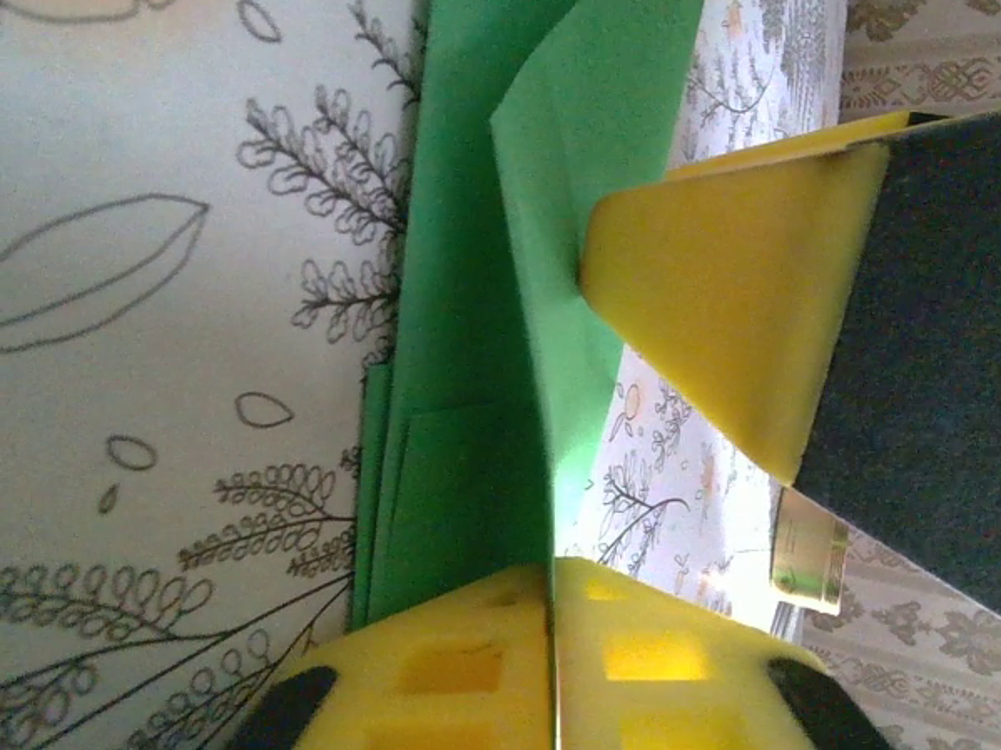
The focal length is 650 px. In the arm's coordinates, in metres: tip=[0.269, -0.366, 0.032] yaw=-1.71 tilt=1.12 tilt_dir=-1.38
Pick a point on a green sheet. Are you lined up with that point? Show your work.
Green sheet: at (477, 286)
Where the gripper would land if lowered straight down: (464, 569)
Gap right in the image ≈ -0.001 m
Gap up in the image ≈ 0.044 m
Image right, in the arm's axes = (cos(yaw), sin(yaw)) = (cos(-1.71), sin(-1.71)) = (-0.139, -0.990)
Image up, in the arm's axes = (-sin(yaw), cos(yaw)) = (0.990, -0.139)
Move = gap right × image right + gap up × image up = -0.001 × (-0.139, -0.990) + 0.044 × (0.990, -0.139) = (0.044, -0.005) m
Target = tip + move = (0.269, -0.366) + (0.044, -0.005) = (0.313, -0.371) m
Distance to move = √(0.044² + (-0.005)²) = 0.044 m
Lined up (within 0.02 m)? 0.044 ≥ 0.02, so no
